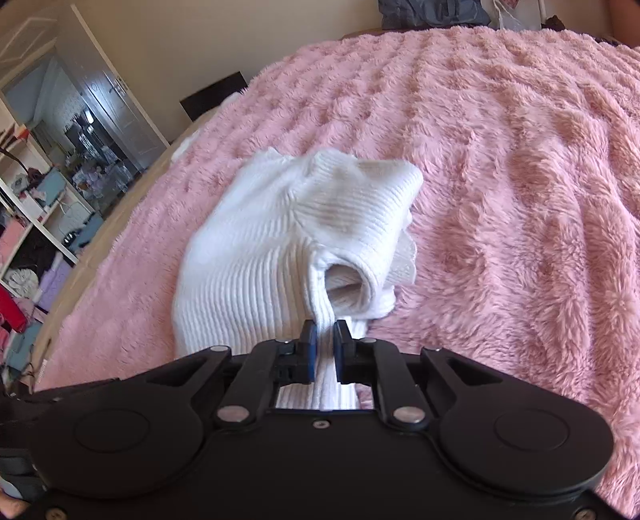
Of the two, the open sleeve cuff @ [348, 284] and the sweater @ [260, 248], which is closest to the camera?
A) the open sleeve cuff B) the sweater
A

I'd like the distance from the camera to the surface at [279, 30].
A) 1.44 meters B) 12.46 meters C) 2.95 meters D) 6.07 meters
A

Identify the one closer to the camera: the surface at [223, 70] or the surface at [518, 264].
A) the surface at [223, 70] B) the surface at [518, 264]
B

